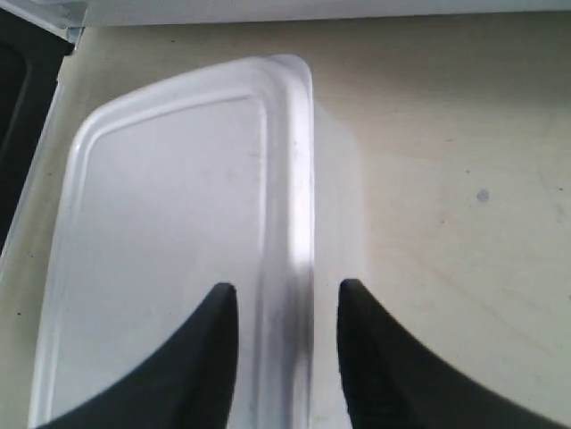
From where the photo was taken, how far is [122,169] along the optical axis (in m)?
0.19

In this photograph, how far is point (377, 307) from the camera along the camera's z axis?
0.10m

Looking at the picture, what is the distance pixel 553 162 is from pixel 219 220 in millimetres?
118

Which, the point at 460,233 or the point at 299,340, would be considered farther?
the point at 460,233

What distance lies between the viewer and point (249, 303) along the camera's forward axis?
139mm

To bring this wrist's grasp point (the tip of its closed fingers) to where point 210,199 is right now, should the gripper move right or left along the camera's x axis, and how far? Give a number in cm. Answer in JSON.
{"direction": "left", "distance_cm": 2.9}

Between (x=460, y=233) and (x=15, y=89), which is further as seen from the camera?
(x=15, y=89)

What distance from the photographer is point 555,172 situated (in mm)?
153

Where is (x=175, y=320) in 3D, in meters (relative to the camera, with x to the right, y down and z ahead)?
(-0.039, 0.044, 0.157)

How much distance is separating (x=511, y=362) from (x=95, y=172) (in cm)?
18.5

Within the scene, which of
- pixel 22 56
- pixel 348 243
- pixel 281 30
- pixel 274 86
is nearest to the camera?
pixel 274 86

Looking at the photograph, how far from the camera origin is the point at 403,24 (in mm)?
199

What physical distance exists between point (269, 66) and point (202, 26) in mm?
144

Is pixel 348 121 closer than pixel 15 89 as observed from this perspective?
Yes

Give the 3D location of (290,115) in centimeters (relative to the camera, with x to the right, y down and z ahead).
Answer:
(0.2, -2.7, 14.6)

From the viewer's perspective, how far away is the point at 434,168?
0.18 meters

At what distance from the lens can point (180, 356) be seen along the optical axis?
0.08m

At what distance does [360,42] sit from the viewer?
0.21 m

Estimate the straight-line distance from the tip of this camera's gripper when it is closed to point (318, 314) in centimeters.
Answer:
7.6

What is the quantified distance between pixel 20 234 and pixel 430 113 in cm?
31.6

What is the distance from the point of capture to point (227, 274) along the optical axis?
0.484 feet

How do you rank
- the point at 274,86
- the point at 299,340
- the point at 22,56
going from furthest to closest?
the point at 22,56 → the point at 274,86 → the point at 299,340

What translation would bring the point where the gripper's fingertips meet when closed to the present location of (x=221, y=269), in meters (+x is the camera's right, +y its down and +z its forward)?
(-0.023, -0.009, 0.030)

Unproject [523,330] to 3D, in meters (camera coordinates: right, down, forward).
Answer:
(0.080, 0.045, 0.148)

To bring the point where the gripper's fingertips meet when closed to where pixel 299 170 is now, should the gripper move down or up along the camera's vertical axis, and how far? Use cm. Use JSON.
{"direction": "up", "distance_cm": 4.2}

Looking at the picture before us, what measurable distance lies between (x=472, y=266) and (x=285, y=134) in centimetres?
8.4

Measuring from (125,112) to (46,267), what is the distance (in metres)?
0.18
